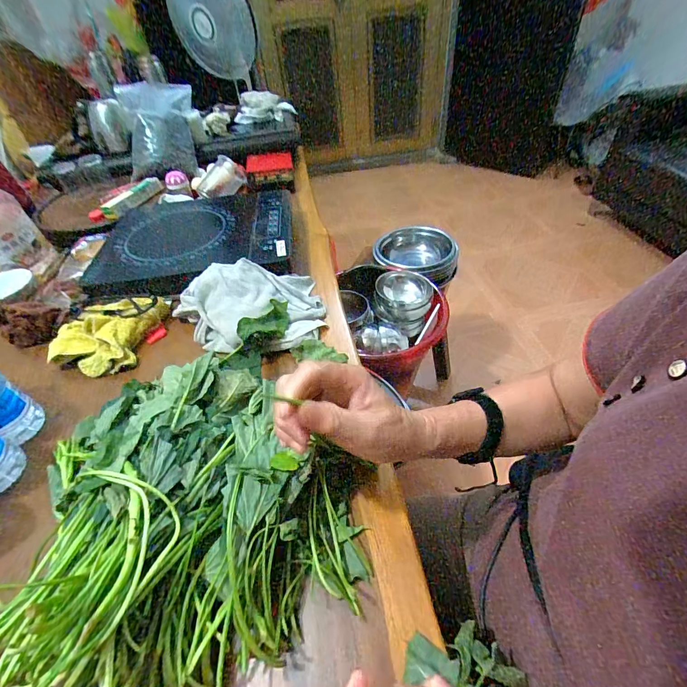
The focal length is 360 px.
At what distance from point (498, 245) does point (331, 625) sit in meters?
2.00

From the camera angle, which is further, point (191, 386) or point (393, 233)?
point (393, 233)

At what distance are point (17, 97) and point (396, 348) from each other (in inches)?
75.46

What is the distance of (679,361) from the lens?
217 mm

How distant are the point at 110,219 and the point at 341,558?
32.33 inches

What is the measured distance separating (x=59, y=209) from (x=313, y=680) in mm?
1192

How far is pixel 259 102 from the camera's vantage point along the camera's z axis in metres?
1.18

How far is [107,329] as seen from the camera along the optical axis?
1.737ft

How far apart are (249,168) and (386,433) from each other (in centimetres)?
103.6

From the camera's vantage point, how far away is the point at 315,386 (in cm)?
24.9

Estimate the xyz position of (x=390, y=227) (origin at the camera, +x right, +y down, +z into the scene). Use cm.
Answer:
(34.1, -83.4, 261.0)

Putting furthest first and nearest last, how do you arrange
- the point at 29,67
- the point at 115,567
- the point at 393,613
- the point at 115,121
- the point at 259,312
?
the point at 29,67 → the point at 115,121 → the point at 259,312 → the point at 393,613 → the point at 115,567

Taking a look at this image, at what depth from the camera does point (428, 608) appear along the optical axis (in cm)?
29.9

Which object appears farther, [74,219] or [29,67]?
[29,67]

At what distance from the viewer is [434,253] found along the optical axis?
3.409 feet

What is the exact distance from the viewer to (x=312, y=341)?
51.4 cm

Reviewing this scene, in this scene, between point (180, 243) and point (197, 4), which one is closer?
point (180, 243)

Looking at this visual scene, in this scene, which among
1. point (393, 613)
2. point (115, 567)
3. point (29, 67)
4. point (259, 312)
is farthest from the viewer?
point (29, 67)

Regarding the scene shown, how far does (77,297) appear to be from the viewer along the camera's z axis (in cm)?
60.0

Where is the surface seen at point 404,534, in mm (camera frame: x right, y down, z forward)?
(58, 179, 339)

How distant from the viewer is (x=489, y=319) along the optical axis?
1596 millimetres

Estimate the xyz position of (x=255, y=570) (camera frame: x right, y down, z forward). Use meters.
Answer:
(-0.069, 0.179, 0.285)

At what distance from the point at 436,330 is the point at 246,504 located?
0.52 meters
